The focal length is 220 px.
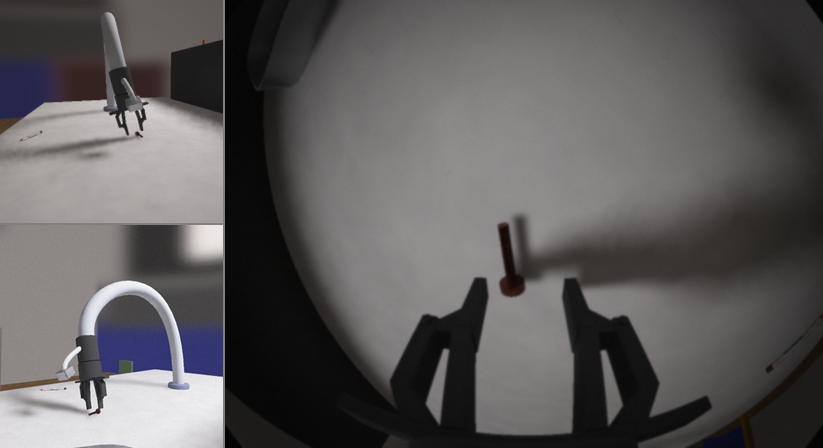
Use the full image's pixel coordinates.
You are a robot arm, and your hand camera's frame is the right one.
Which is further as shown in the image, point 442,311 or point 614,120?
point 442,311

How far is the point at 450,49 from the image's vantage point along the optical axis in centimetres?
8.6

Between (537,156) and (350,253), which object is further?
(350,253)

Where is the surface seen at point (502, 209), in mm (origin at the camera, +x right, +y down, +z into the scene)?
(-11, -7, 114)

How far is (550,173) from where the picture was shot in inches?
3.96

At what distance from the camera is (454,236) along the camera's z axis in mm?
128

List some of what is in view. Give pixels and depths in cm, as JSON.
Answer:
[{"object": "bolt", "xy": [511, 282], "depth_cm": 11.8}]

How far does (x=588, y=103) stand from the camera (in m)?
0.08

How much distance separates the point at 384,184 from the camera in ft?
0.42

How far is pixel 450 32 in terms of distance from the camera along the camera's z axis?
82mm

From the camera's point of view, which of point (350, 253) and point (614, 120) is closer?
point (614, 120)

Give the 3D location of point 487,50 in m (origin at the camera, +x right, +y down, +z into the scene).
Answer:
(-0.018, -0.083, 0.083)

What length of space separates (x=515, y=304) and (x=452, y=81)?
0.14m

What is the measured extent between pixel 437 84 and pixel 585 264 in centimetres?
12.3

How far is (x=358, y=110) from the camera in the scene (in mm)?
111

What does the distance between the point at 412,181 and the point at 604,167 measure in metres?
0.11

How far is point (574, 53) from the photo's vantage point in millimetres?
76

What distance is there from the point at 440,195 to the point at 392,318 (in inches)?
6.50
